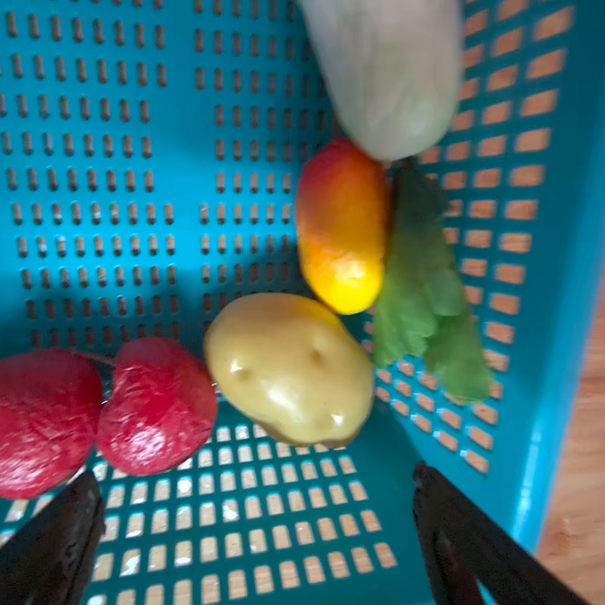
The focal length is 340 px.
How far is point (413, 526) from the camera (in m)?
0.15
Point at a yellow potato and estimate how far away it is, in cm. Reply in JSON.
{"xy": [289, 366], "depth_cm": 15.5}
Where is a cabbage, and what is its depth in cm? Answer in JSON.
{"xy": [386, 45], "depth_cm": 11.6}
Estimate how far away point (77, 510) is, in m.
0.08
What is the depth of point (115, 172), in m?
0.17
